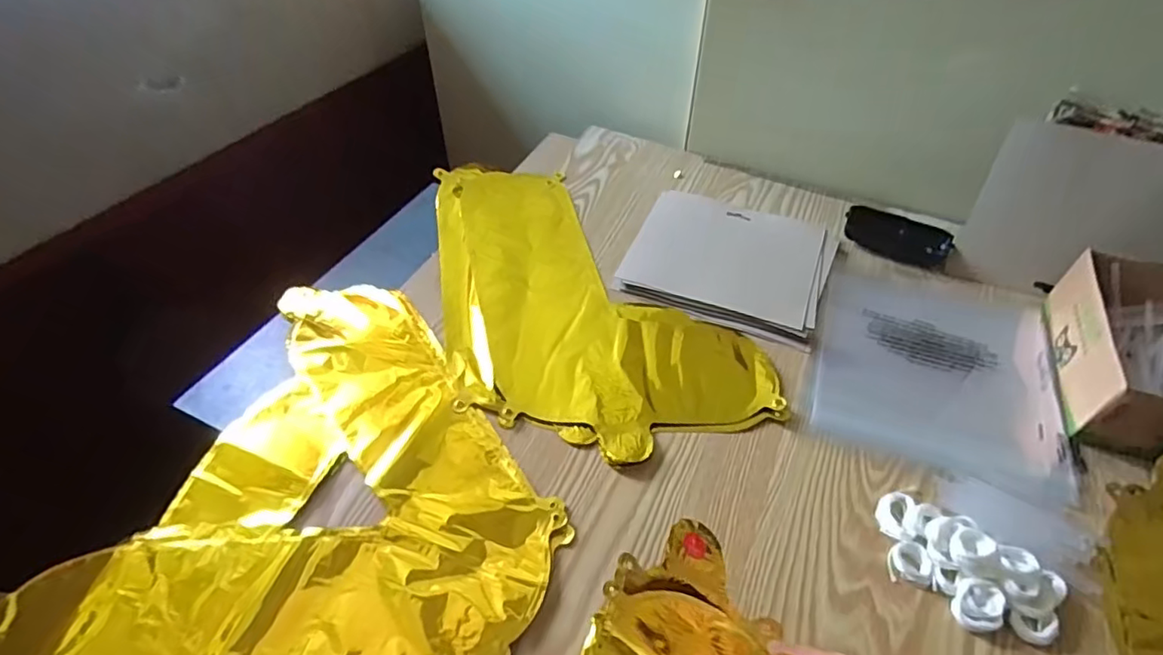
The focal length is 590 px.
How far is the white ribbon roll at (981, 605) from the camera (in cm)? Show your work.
Edges: (950, 605), (1006, 605)
Real span: about 3.8 cm
Span in the image = 1006 - 950 = 56 px
Depth = focal length * real span / span in the image = 590 * 3.8 / 56 = 40.0 cm
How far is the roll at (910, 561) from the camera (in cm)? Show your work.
Edges: (910, 540), (910, 582)
Real span: about 3.0 cm
Span in the image = 582 - 540 = 42 px
Depth = focal length * real span / span in the image = 590 * 3.0 / 42 = 42.1 cm
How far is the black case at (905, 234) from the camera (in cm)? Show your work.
Edges: (845, 214), (953, 248)
Real span: about 12.7 cm
Span in the image = sqrt((953 - 845)^2 + (248 - 214)^2) = 113 px
Depth = focal length * real span / span in the image = 590 * 12.7 / 113 = 66.3 cm
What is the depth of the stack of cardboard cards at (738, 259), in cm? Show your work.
Edges: (633, 239), (822, 289)
Real span: about 21.2 cm
Span in the image = sqrt((822 - 633)^2 + (289 - 239)^2) = 196 px
Depth = focal length * real span / span in the image = 590 * 21.2 / 196 = 63.8 cm
